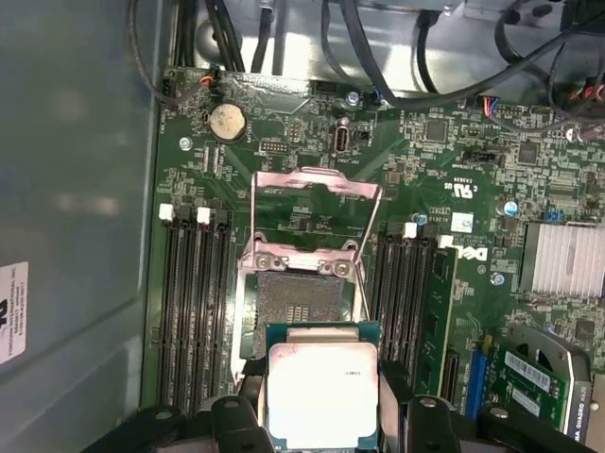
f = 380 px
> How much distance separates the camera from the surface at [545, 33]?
23.8 cm.
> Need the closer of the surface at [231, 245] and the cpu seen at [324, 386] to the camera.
The cpu seen at [324, 386].
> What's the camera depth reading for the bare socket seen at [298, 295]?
22.5 cm.
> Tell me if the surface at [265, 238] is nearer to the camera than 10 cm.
Nope.
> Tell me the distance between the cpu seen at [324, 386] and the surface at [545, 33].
25.7 cm.
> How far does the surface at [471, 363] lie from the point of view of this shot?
23.6 cm.
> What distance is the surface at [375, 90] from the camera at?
19.9 cm.
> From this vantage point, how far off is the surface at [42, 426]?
13.8 cm.
